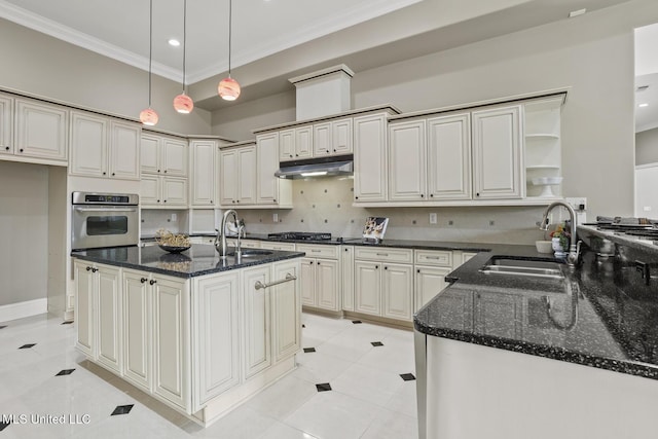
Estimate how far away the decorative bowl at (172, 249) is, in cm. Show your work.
Endpoints: (158, 246), (190, 247)
Physical span ≈ 25.0 cm
Apparent span = √((190 - 158)² + (247 - 246)²) = 32 px
Focal length ≈ 320 px
Distance from the camera = focal length · physical span / apparent span = 320 · 25.0 / 32 = 250.0 cm
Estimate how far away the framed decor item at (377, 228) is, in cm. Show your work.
Endpoints: (363, 228), (386, 228)
Physical span ≈ 28.4 cm
Apparent span = 386 - 363 = 23 px
Distance from the camera = focal length · physical span / apparent span = 320 · 28.4 / 23 = 395.1 cm
